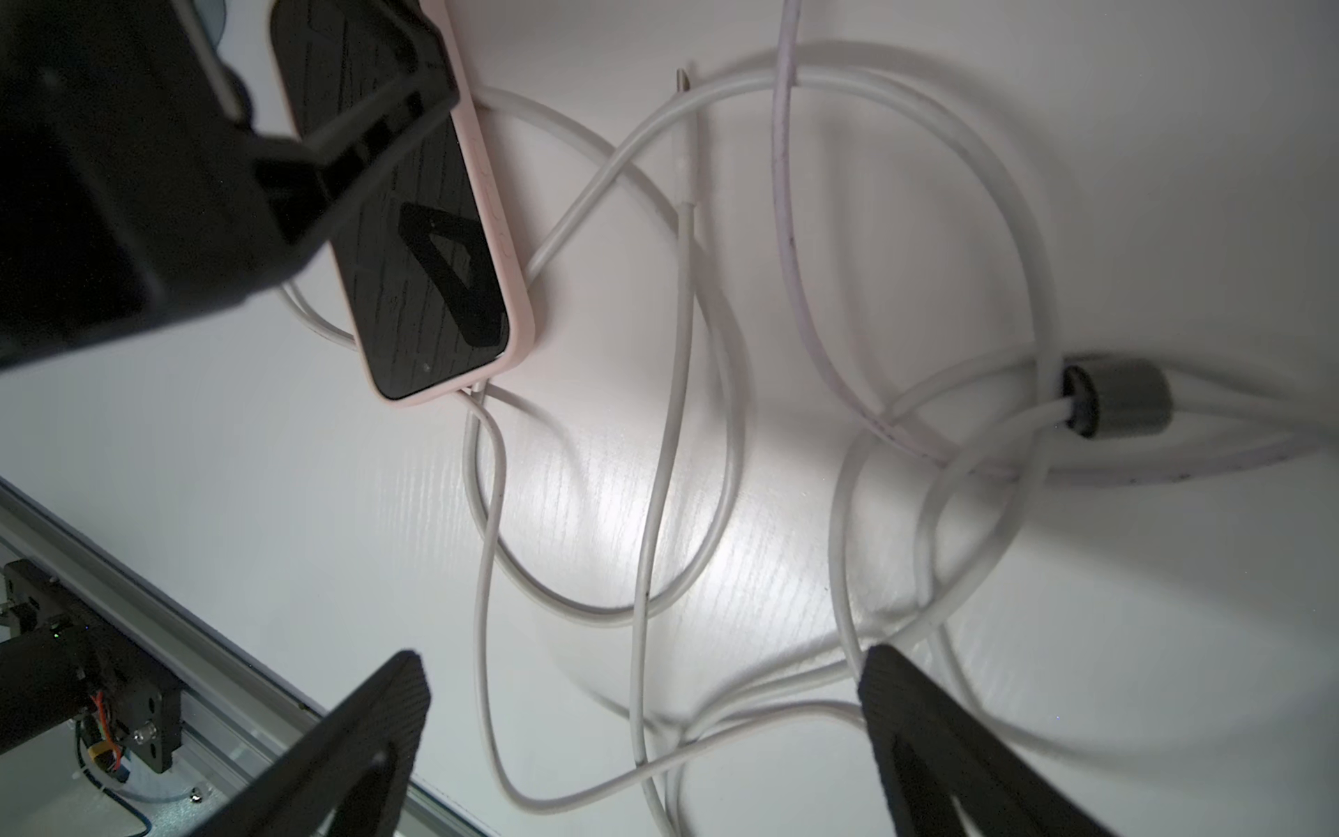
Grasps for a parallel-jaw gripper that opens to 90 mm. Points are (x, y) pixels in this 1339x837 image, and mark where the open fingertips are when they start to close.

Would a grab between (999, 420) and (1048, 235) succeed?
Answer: No

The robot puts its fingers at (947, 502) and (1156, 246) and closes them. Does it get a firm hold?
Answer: No

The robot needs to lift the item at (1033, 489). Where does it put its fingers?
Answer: [[973, 320], [1216, 509]]

